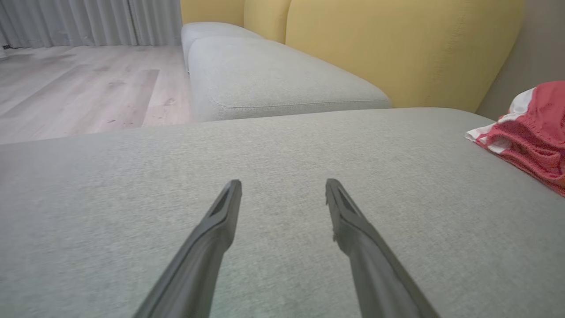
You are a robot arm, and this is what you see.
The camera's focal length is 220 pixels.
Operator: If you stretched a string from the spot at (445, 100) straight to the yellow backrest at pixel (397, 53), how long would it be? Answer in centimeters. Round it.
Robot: 20
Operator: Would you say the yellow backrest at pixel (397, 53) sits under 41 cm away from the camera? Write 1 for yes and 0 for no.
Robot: 0
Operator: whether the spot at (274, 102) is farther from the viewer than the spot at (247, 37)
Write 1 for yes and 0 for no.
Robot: 0
